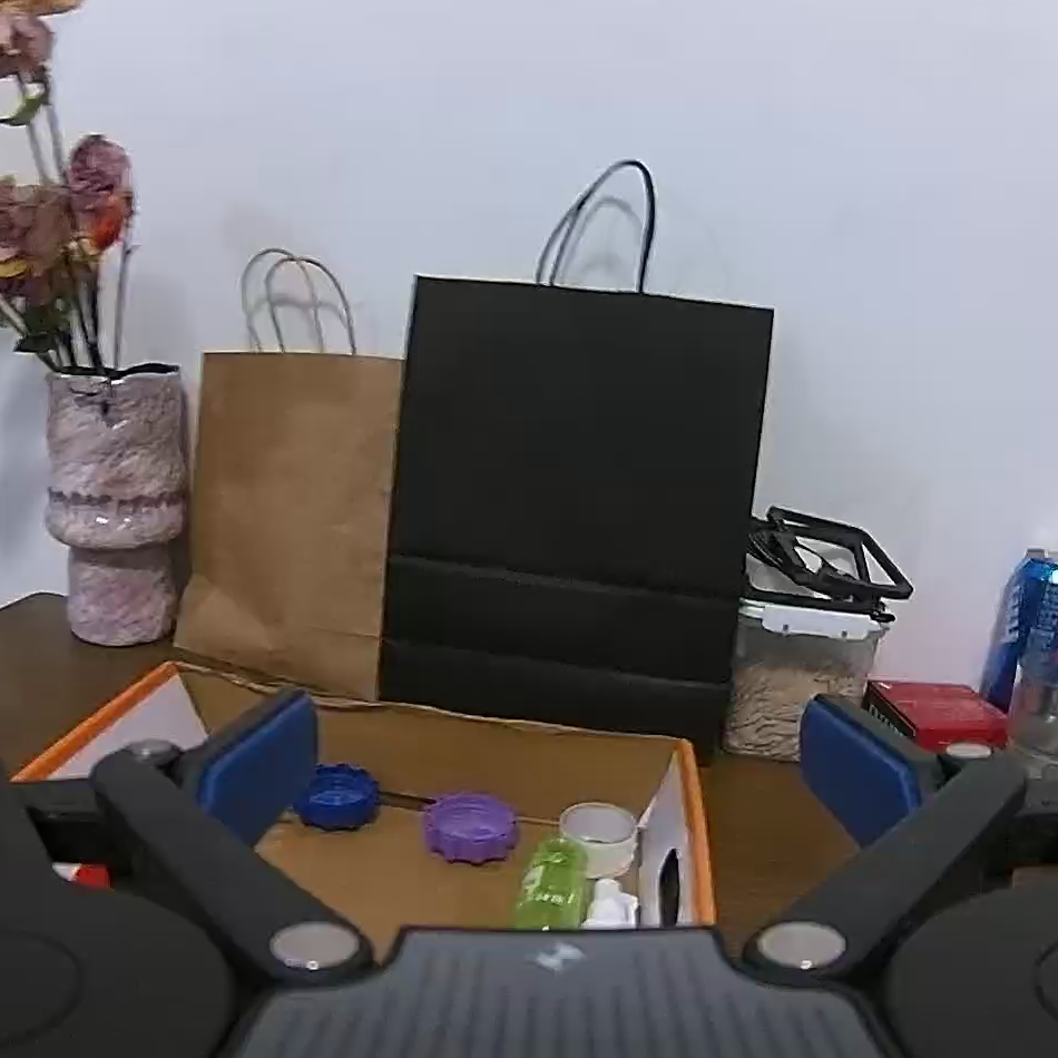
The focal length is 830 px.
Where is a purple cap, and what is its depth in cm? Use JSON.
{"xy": [470, 826], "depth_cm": 44.1}
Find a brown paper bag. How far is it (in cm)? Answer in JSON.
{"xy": [300, 505], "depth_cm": 63.9}
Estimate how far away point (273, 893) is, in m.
0.062
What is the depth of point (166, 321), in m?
0.701
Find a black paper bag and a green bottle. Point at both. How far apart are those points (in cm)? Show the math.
Black paper bag: pixel (575, 492), depth ≈ 56.3 cm
Green bottle: pixel (548, 884), depth ≈ 38.4 cm
Offset across the image ≈ 19.8 cm
Depth offset = 56.3 − 38.4 = 17.9 cm
Total distance = √(offset across the image² + depth offset²) = √(19.8² + 17.9²) = 26.7 cm
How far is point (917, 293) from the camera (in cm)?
60.5
